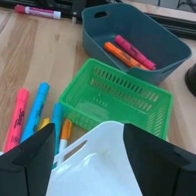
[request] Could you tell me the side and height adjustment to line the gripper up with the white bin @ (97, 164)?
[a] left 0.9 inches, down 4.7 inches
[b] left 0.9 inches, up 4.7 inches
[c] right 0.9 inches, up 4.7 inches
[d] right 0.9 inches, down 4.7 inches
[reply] [d] right 0.9 inches, down 4.7 inches
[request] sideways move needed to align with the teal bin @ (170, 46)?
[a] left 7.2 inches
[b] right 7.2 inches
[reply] [b] right 7.2 inches
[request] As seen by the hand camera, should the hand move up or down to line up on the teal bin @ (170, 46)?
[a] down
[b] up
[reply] [b] up
